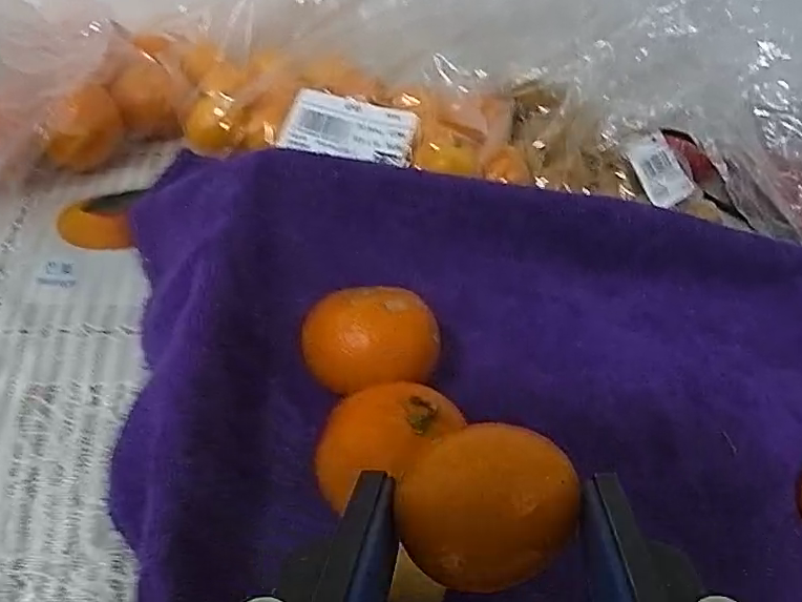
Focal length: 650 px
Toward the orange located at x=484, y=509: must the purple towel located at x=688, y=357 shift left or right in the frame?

left

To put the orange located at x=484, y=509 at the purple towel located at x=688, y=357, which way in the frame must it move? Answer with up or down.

up

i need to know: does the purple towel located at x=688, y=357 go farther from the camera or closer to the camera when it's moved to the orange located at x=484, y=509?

closer

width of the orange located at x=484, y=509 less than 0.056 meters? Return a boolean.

true

